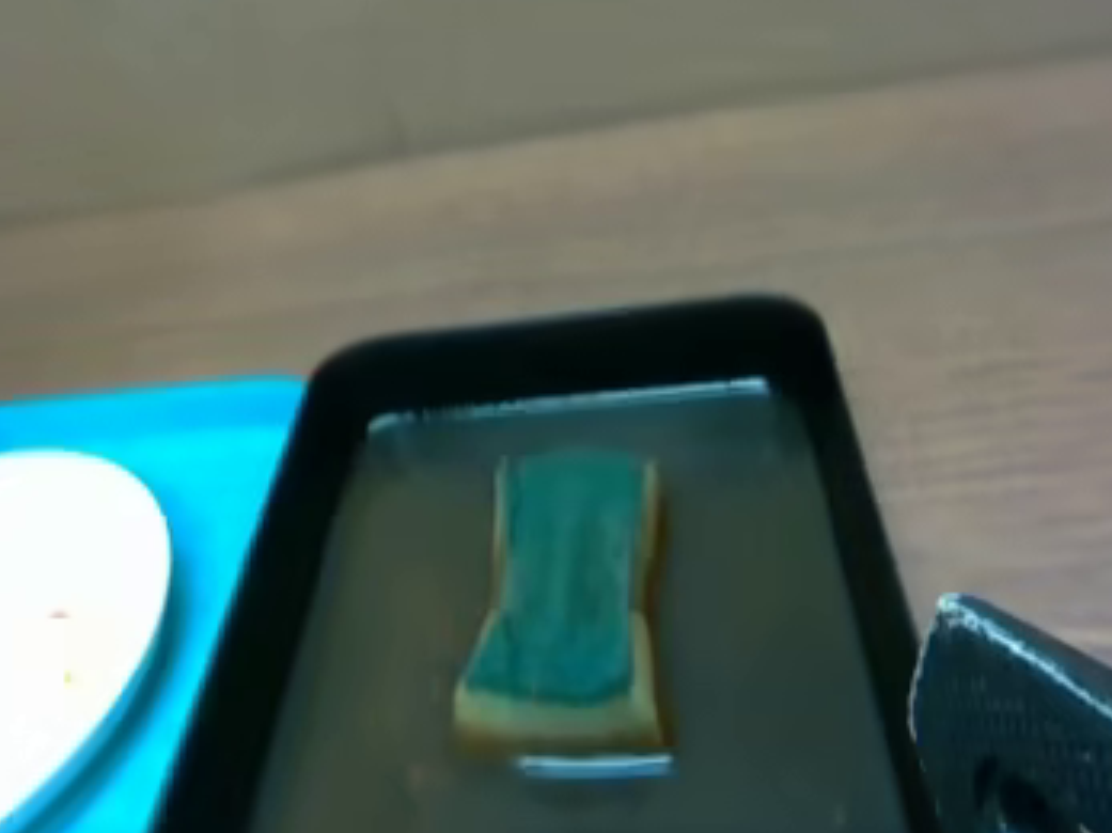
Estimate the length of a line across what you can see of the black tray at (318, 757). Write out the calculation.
Physical size: about 18.7 cm
Edge pixels: (248, 571), (895, 571)
Size in pixels = 895 - 248 = 647 px
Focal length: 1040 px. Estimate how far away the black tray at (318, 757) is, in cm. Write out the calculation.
Depth = focal length * physical size / size in pixels = 1040 * 18.7 / 647 = 30.1 cm
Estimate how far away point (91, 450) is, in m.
0.456
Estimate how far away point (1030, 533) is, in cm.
30.9
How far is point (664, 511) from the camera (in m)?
0.348
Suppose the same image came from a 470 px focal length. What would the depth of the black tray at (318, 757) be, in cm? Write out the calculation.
Depth = focal length * physical size / size in pixels = 470 * 18.7 / 647 = 13.6 cm
